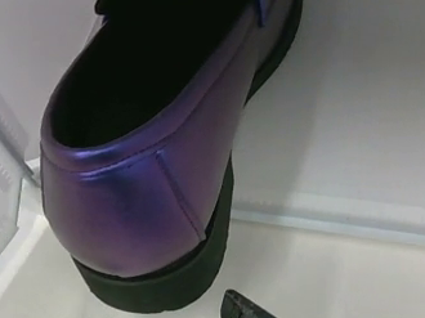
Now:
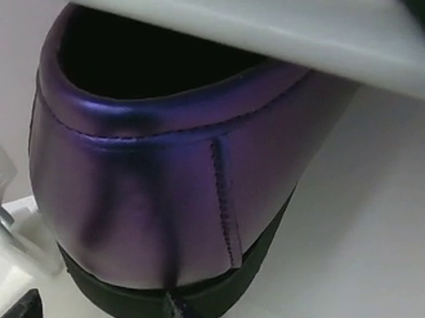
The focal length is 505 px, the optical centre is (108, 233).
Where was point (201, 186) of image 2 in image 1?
moved
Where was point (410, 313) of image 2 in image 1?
[284, 144]
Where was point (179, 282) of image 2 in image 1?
moved
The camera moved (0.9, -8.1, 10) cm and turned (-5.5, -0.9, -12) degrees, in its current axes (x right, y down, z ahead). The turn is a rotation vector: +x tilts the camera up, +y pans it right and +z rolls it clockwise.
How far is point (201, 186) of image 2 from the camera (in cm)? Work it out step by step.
Same point in image 1: it moved, so can't triangulate
Estimated depth ≈ 11.0 cm
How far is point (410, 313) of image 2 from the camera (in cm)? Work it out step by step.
Same point in image 1: (284, 144)
Lens distortion: small
With the camera's turn undone = (284, 144) rotated by (5.5, 0.9, 12) degrees = (316, 133)
Parallax in y = 133 − 313 = -180 px
Pixels from centre = 133 − 233 = -100 px
Depth = (focal length × move down − pixels from centre × move ahead) / parallax = (505 × (-8.1) − (-100) × 10) / (-180) = (-4090.5 − (-1000)) / (-180) = -3090.5 / (-180) = 17.2 cm
